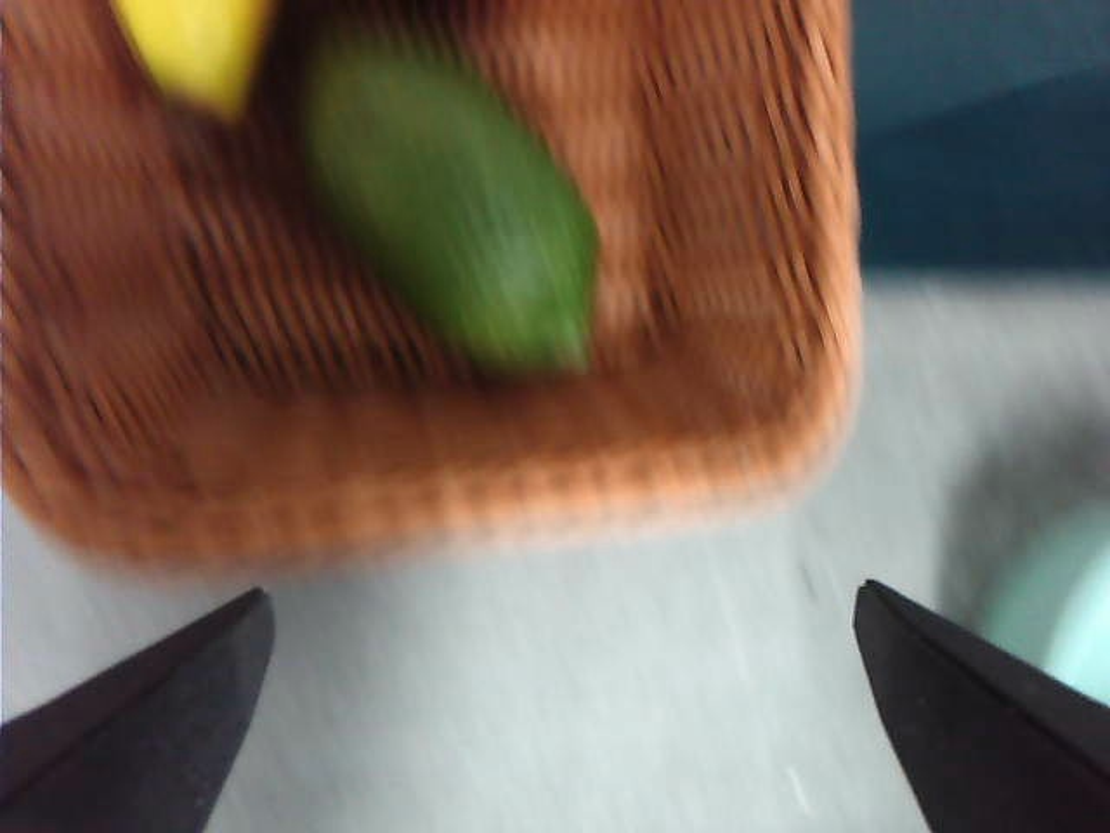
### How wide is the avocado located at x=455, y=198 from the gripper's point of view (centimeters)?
Roughly 4.9 cm

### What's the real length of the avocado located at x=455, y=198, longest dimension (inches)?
Roughly 3.7 in

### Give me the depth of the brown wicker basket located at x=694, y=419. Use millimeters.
Roughly 209 mm

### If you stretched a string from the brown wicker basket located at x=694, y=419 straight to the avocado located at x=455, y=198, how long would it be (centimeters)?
Roughly 8.4 cm

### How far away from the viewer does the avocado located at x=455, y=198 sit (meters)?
Roughly 0.175 m

